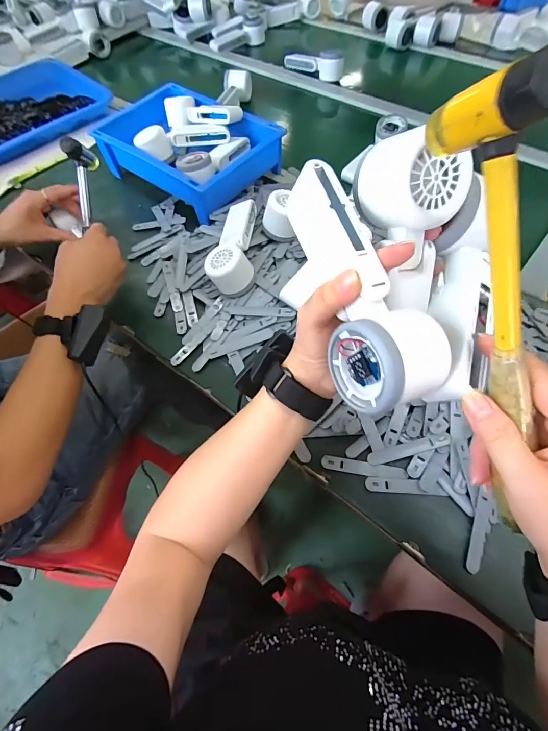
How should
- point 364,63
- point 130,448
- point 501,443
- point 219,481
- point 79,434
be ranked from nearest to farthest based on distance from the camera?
point 501,443
point 219,481
point 79,434
point 130,448
point 364,63

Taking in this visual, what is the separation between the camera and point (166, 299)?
548 mm

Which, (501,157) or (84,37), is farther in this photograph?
(84,37)

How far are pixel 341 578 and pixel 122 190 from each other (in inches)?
43.50

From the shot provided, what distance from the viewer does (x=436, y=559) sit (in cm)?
36.4

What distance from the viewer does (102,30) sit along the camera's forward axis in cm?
107.1

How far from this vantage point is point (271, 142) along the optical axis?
2.107 feet

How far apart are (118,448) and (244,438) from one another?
1.631ft

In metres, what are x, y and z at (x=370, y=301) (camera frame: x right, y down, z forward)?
(0.063, -0.042, 0.234)

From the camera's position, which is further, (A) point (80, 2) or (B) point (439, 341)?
(A) point (80, 2)

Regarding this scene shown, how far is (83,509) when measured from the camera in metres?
0.657

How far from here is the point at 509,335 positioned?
19.3 centimetres

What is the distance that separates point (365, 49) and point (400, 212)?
1273 millimetres

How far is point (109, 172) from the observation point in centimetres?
73.2

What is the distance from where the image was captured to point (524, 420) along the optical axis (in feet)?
0.683

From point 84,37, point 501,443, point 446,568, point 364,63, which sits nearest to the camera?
point 501,443

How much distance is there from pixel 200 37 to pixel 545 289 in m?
1.213

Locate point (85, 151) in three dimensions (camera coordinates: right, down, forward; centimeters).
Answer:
(-26.0, -29.6, 49.4)

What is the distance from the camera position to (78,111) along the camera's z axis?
2.745ft

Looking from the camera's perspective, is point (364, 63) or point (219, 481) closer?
point (219, 481)

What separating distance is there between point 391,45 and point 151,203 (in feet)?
2.830

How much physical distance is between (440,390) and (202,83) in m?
1.397

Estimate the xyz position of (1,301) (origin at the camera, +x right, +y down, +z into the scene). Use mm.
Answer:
(-853, -201, 1121)
